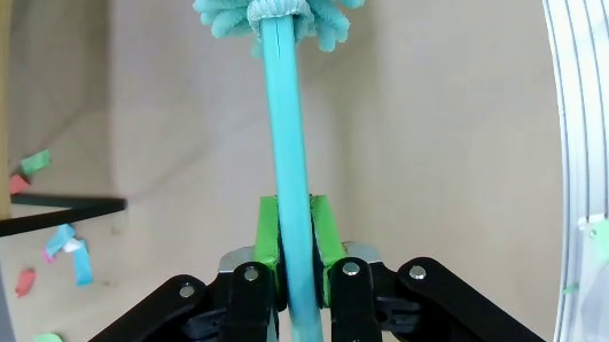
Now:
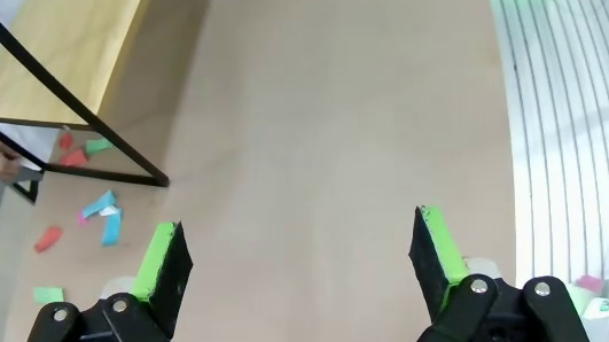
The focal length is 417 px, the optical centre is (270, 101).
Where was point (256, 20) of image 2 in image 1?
out of view
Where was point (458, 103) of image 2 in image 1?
[486, 40]
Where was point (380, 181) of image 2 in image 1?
[393, 169]
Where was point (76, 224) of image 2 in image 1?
[45, 262]
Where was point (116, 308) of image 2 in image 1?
on the gripper
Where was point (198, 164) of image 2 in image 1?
[155, 174]
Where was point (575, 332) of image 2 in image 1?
on the gripper
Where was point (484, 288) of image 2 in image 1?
on the gripper
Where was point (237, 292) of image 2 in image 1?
hidden
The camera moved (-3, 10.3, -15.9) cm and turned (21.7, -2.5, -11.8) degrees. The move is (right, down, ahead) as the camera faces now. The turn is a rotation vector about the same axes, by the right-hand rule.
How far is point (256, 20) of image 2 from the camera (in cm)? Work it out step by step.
Match in image 1: out of view, so can't triangulate
Depth by eye ≈ 57.9 cm
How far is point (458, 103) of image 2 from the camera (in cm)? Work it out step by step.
Match in image 1: (486, 40)
Lens distortion: too large to triangulate
Depth by eye ≈ 45.5 cm
